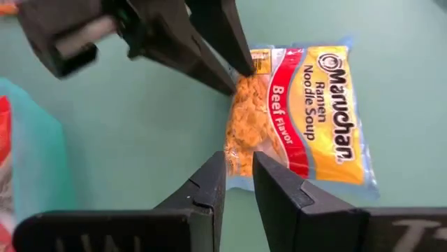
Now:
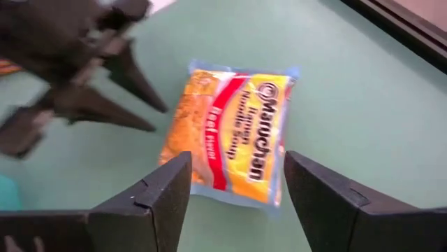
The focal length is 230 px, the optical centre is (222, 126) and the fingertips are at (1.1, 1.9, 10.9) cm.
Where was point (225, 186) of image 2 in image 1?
[308, 172]
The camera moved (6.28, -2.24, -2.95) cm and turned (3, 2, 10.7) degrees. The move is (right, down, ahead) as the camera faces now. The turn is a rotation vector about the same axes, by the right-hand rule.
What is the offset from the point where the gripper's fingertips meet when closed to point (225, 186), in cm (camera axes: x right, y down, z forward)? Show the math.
In image 1: (308, 172)
Lens distortion: small
Corrected for the turn = (308, 172) rotated by (-3, -2, -10.7) degrees = (308, 168)
Shift in x = 308 − 225 = 83 px
Pixels from centre = 308 − 222 = 86 px
Depth = (focal length × move right − pixels from centre × move ahead) / shift = (230 × 6.28 − 86 × (-2.95)) / 83 = (1444.4 − (-253.7)) / 83 = 1698.1 / 83 = 20.5 cm
Right of the camera = (x − centre x) × depth / focal length = (225 − 222) × 20.5 / 230 = 0.3 cm
Down from the camera = (y − centre y) × depth / focal length = (186 − 126) × 20.5 / 230 = 5.3 cm
Offset = (right, down, depth) − fingertips = (0.3, 5.3, 20.5) − (1.1, 1.9, 10.9) = (-0.8, 3.4, 9.6) cm
Between the fingers? no
